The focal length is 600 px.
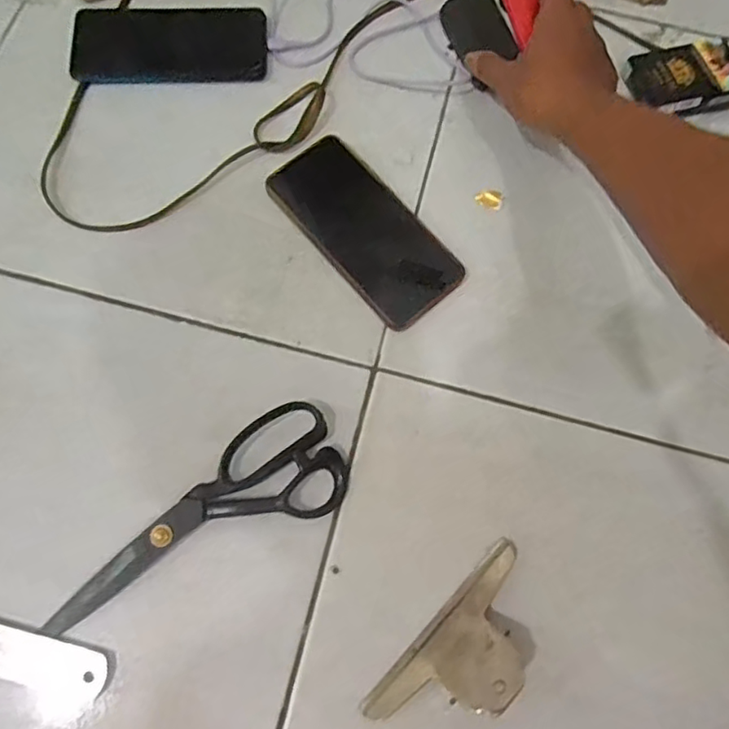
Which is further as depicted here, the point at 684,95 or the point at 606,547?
the point at 684,95

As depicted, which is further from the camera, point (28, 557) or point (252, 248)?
point (252, 248)

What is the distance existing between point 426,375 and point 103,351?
0.245 metres

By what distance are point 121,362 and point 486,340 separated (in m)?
0.278

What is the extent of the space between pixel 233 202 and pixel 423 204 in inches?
6.20

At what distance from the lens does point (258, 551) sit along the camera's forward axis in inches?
16.23

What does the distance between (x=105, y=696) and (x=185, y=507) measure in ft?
0.408

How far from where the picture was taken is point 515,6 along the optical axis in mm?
455

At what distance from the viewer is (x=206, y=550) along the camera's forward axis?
407 mm

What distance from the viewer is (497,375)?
0.456 meters

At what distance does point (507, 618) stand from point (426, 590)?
5.7cm

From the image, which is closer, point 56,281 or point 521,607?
point 521,607

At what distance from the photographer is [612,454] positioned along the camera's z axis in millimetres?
442

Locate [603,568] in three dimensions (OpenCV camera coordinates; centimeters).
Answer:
(16.5, 14.0, 41.6)

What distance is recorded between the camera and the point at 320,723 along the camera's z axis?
0.392 m

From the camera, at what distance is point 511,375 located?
45.8 centimetres

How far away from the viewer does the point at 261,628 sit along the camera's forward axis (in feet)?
1.323

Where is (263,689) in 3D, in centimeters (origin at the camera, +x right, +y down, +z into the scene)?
(-6.6, 21.2, 39.4)

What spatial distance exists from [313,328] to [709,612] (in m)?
0.340

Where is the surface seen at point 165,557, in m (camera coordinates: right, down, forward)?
(-0.134, 0.130, 0.403)

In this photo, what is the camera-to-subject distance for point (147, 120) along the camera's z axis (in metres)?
0.497
